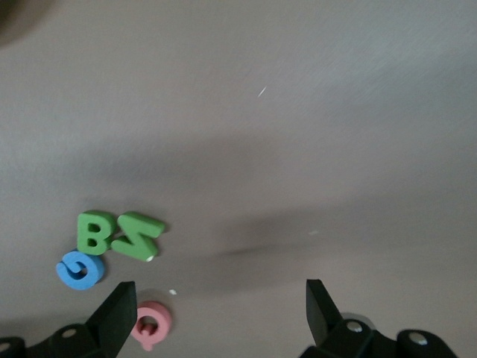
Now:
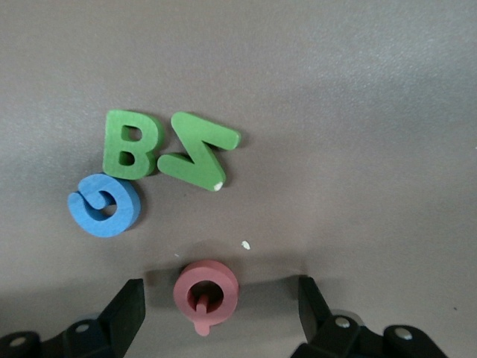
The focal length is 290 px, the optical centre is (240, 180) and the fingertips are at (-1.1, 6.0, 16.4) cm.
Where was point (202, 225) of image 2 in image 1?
[143, 280]
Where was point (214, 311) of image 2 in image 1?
[154, 334]
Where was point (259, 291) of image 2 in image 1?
[186, 319]
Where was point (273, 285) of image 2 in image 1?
[193, 316]
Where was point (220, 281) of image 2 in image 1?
[156, 316]
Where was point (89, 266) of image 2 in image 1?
[72, 306]
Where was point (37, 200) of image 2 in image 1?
[36, 265]
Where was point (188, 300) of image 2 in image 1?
[137, 328]
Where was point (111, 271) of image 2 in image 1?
[86, 309]
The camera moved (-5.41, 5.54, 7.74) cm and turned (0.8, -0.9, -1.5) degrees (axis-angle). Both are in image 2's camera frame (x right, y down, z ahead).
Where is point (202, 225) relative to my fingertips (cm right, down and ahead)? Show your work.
Match in image 1: (143, 280)
Lens distortion: small
Corrected for the turn = (143, 280) rotated by (-0.8, 0.9, 1.5) degrees = (145, 282)
Disparity in x = 145 - 202 = -57 px
Pixels from centre = 145 - 240 = -95 px
Depth = (focal length · move right - pixels from centre · move ahead) / disparity = (290 · (-5.41) - (-95) · 7.74) / (-57) = (-1568.9 - (-735.3)) / (-57) = -833.6 / (-57) = 14.6 cm
Right of the camera = (x - centre x) · depth / focal length = (202 - 240) · 14.6 / 290 = -1.9 cm
Down from the camera = (y - centre y) · depth / focal length = (225 - 180) · 14.6 / 290 = 2.3 cm
From the fingertips = (right, down, depth) - fingertips = (-1.9, 2.3, 14.6) - (-1.1, 6.0, 16.4) = (-0.8, -3.7, -1.8) cm
Between the fingers? no
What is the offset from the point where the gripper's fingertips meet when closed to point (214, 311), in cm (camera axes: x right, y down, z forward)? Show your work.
Match in image 1: (154, 334)
Lens distortion: small
Corrected for the turn = (154, 334) rotated by (-0.8, 0.9, 1.5) degrees = (154, 336)
Disparity in x = 154 - 214 = -60 px
Pixels from centre = 154 - 240 = -86 px
Depth = (focal length · move right - pixels from centre · move ahead) / disparity = (290 · (-5.41) - (-86) · 7.74) / (-60) = (-1568.9 - (-665.64)) / (-60) = -903.26 / (-60) = 15.1 cm
Right of the camera = (x - centre x) · depth / focal length = (214 - 240) · 15.1 / 290 = -1.4 cm
Down from the camera = (y - centre y) · depth / focal length = (311 - 180) · 15.1 / 290 = 6.8 cm
From the fingertips = (right, down, depth) - fingertips = (-1.4, 6.8, 15.1) - (-1.1, 6.0, 16.4) = (-0.3, 0.8, -1.3) cm
Between the fingers? yes
